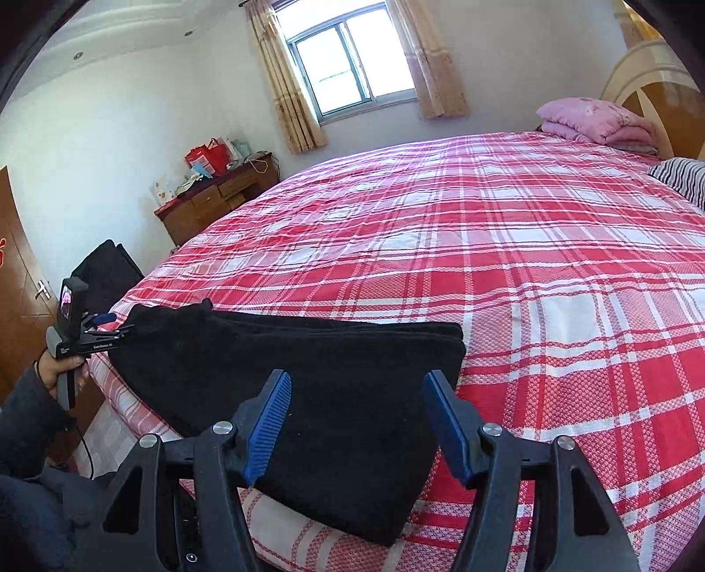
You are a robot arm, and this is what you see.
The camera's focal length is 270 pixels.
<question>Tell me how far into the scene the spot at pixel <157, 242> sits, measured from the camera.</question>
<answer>1.878 m</answer>
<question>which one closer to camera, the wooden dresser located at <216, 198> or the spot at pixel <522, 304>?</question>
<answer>the spot at pixel <522, 304></answer>
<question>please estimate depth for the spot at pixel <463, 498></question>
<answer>0.097 m</answer>
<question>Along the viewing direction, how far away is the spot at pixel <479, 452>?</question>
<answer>0.066 m</answer>
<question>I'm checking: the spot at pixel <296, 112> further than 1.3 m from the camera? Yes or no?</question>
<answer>yes</answer>
